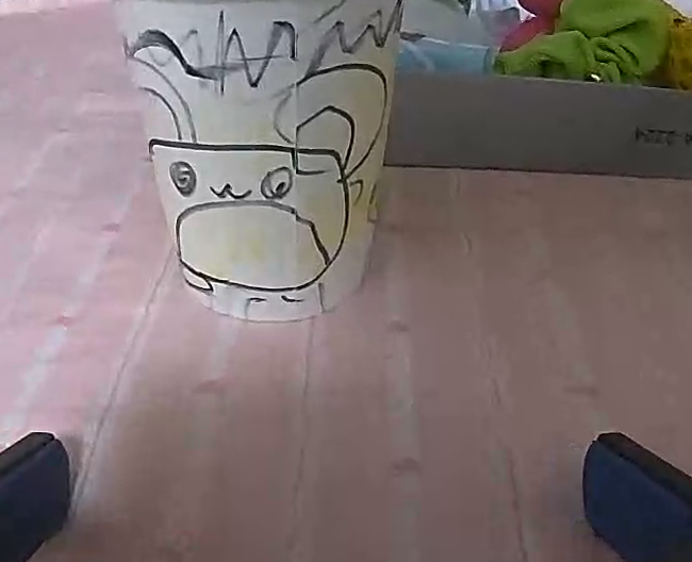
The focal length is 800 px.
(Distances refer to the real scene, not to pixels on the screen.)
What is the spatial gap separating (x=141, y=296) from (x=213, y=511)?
0.079 m

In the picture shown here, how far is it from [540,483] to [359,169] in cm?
8.4

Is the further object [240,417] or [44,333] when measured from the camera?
[44,333]

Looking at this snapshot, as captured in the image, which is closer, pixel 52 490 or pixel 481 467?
pixel 52 490

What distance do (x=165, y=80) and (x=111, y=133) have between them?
147 millimetres

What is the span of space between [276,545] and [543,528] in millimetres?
51

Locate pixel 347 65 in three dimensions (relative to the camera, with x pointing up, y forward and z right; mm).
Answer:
(46, 166, 0)

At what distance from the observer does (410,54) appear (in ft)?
0.855

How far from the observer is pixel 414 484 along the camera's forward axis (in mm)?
156

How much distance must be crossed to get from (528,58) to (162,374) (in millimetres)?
181

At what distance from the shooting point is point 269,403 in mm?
176

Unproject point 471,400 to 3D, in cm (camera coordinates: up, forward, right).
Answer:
(-2.7, 17.8, 2.8)

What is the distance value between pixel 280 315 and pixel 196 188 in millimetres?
40

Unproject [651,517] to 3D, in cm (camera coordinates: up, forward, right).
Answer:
(-3.8, 11.6, 4.8)

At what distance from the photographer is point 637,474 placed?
122 mm

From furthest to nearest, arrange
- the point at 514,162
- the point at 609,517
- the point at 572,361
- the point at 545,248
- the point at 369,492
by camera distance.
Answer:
1. the point at 514,162
2. the point at 545,248
3. the point at 572,361
4. the point at 369,492
5. the point at 609,517

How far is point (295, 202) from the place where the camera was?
0.183m

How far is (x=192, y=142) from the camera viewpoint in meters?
0.175

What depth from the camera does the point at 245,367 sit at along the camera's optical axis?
187 millimetres

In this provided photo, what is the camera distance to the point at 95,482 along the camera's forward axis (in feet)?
0.505

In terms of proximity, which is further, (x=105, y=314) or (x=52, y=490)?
(x=105, y=314)

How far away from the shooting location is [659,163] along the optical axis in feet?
0.878

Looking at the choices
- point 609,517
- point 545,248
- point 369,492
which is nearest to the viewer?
point 609,517
